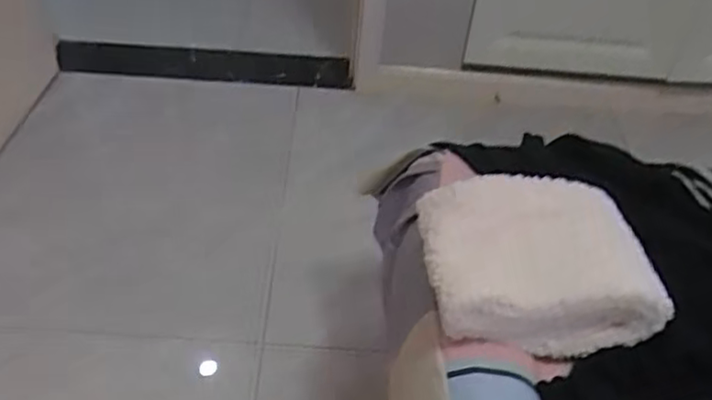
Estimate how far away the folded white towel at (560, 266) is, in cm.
69.0
